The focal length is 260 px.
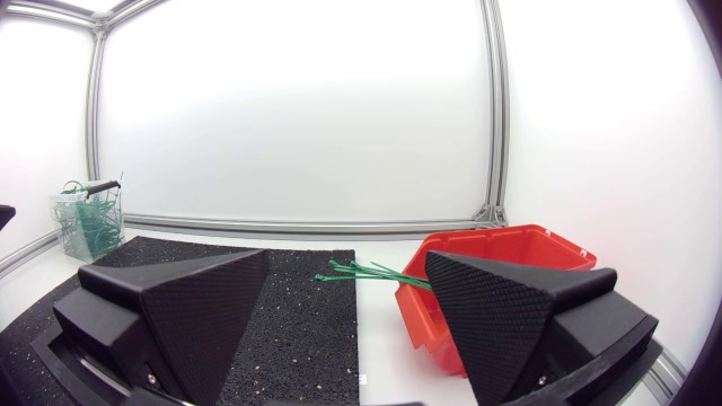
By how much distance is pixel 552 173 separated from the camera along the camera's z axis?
39.1cm

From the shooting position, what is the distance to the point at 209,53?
547mm

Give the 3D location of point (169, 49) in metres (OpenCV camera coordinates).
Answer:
(-0.539, -0.422, 0.536)

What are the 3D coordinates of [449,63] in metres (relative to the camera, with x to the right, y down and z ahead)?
(0.251, -0.321, 0.560)

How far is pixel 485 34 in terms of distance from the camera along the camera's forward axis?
528 millimetres

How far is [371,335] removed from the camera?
0.292 m

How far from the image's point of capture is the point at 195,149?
0.607 m

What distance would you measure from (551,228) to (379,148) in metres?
0.432

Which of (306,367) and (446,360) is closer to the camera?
(446,360)

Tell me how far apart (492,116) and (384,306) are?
52.7cm

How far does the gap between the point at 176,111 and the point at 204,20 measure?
0.275m

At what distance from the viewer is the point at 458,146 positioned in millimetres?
605

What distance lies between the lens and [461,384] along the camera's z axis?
0.197 m

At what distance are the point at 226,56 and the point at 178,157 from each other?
31.0cm

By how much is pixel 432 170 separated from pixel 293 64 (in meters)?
0.433

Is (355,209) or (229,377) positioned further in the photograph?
(355,209)

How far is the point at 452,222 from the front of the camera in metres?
0.617

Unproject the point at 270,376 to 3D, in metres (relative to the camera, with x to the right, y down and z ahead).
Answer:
(-0.084, 0.196, 0.208)

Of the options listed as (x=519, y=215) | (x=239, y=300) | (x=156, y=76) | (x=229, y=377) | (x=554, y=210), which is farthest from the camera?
(x=156, y=76)

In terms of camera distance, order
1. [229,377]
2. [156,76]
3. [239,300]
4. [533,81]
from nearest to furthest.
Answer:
[239,300]
[229,377]
[533,81]
[156,76]

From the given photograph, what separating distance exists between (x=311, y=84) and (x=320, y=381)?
585mm

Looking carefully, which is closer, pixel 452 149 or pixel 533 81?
pixel 533 81

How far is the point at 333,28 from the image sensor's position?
21.33 inches
